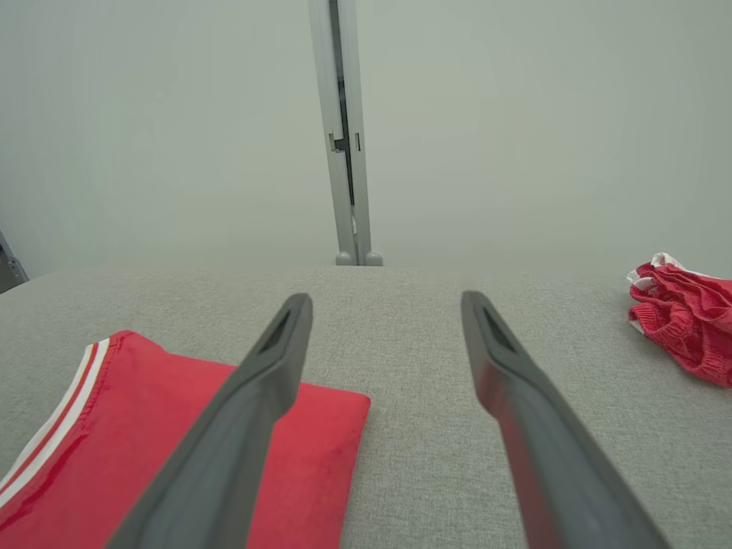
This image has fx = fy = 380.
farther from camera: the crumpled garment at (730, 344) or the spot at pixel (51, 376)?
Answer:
The spot at pixel (51, 376)
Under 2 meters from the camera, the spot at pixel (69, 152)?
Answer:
Yes
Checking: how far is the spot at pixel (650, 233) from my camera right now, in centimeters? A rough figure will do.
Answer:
Approx. 74 centimeters
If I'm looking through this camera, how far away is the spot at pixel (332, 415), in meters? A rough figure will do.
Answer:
Approx. 0.25 meters
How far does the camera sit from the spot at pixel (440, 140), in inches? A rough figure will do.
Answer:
Approx. 29 inches
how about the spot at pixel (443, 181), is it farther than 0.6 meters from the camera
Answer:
Yes
